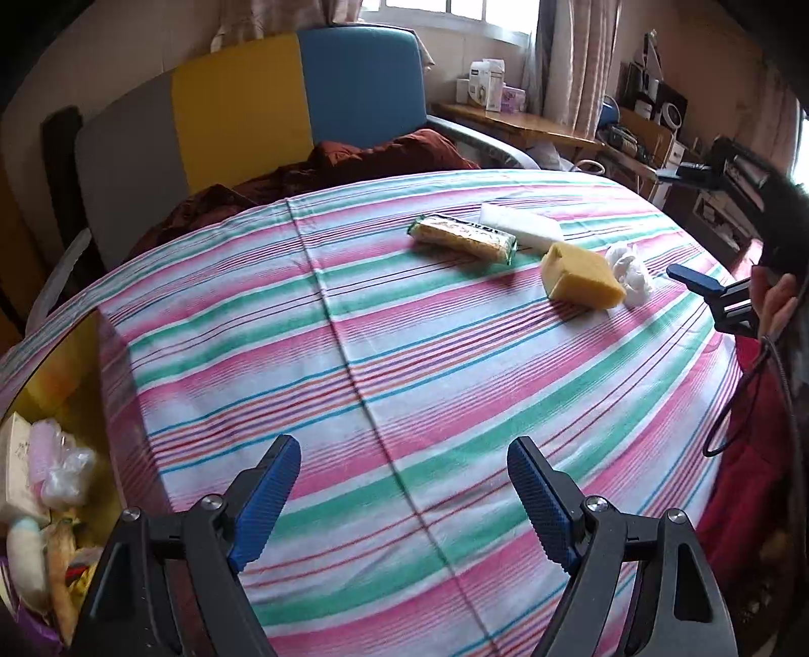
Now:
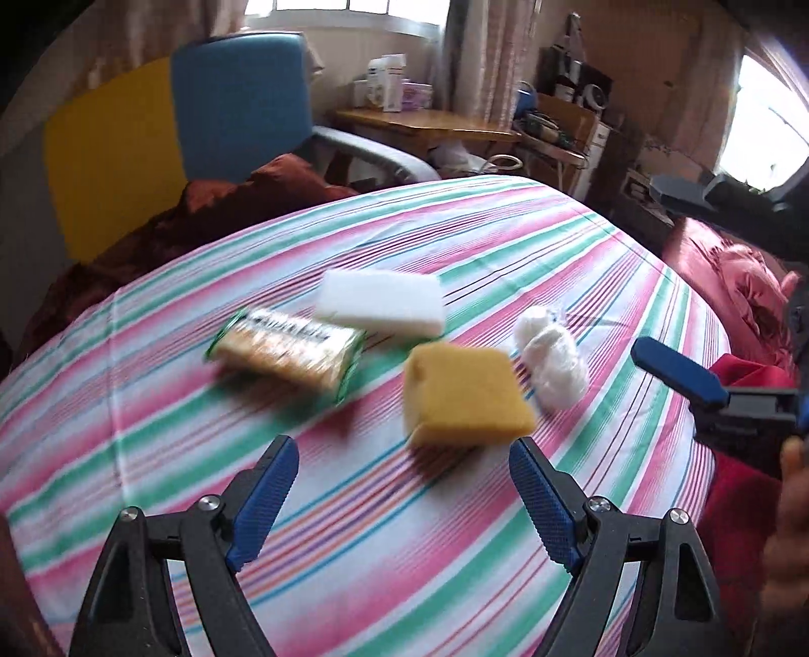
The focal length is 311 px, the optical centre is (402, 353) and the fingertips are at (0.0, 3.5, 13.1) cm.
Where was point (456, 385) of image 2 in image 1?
[580, 262]
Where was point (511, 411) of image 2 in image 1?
[611, 282]
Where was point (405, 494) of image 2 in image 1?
[550, 322]
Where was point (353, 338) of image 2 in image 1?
[512, 238]
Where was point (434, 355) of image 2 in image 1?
[566, 247]
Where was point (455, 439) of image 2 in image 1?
[578, 299]
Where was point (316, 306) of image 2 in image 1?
[482, 219]
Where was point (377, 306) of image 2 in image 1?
[522, 227]
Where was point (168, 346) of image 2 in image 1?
[358, 229]
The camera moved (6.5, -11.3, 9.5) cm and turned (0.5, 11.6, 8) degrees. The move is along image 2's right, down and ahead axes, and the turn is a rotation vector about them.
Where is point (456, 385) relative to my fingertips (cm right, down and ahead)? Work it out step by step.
In image 1: (580, 262)
Lens distortion: too large to triangulate
Depth by eye ≈ 16.6 cm
Right of the camera = (x − centre x) × depth / focal length = (456 − 402) × 16.6 / 311 = 2.9 cm
Down from the camera = (y − centre y) × depth / focal length = (385 − 353) × 16.6 / 311 = 1.7 cm
From the fingertips = (right, down, depth) − fingertips = (2.9, 1.7, 16.6) − (0.0, 3.5, 13.1) = (2.9, -1.8, 3.5) cm
Between the fingers? no
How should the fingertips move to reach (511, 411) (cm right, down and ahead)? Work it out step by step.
In image 1: (611, 282)
Lens distortion: too large to triangulate
Depth by eye ≈ 15.9 cm
Right of the camera ≈ 5.9 cm
Down from the camera ≈ 3.1 cm
From the fingertips = (right, down, depth) − fingertips = (5.9, 3.1, 15.9) − (0.0, 3.5, 13.1) = (5.9, -0.4, 2.8) cm
Between the fingers? no
